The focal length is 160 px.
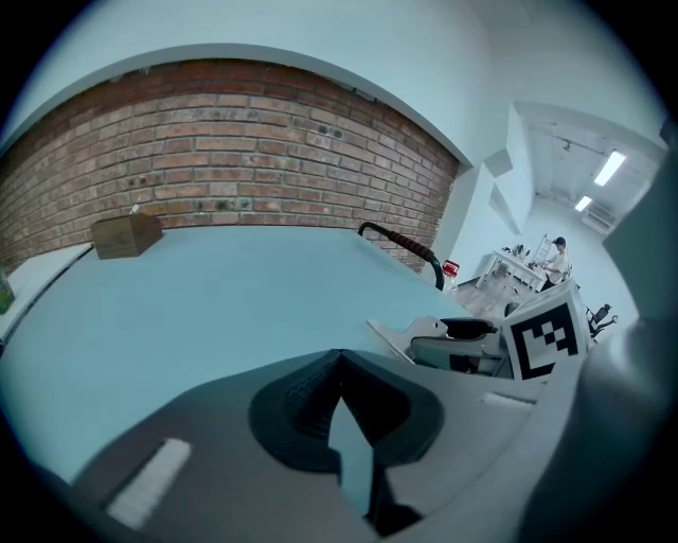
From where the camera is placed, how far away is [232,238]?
1.589 ft

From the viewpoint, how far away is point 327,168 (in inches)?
25.13

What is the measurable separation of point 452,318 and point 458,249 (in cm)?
129.9

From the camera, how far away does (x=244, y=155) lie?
0.47 m

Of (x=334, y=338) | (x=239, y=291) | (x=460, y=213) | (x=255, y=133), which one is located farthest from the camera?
(x=460, y=213)

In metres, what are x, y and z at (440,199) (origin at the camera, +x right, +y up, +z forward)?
(0.789, 0.553, 1.057)

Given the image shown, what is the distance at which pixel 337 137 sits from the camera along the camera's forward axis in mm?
579

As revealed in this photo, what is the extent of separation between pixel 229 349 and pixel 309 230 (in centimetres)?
58.9

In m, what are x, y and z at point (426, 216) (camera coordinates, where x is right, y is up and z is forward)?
(0.662, 0.409, 1.081)

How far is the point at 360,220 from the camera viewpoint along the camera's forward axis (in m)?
0.85

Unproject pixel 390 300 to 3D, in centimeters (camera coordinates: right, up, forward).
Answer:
(11.8, -6.8, 35.0)

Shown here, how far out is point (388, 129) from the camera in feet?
2.09

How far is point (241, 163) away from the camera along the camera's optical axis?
0.48m

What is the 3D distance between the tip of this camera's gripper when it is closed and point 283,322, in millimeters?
168

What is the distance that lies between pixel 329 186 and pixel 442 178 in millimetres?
897

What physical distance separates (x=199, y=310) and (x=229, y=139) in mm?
610

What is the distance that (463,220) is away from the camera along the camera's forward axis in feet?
3.37

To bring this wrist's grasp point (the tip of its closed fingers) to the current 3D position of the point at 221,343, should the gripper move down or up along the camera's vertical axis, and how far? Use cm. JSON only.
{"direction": "down", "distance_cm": 4.9}

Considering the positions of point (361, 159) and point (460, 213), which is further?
point (460, 213)

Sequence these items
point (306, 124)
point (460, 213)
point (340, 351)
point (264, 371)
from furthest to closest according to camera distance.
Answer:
point (460, 213) → point (306, 124) → point (340, 351) → point (264, 371)

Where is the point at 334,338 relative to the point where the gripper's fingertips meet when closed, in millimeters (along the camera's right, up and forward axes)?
(-15, -53, 128)

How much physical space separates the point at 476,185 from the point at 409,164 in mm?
622

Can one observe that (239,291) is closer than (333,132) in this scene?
Yes

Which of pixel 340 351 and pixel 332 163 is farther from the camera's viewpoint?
pixel 332 163

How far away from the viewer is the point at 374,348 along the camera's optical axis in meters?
0.23

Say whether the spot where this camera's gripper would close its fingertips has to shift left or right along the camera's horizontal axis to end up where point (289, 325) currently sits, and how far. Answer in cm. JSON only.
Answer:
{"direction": "left", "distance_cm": 8.7}

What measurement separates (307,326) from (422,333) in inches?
6.87
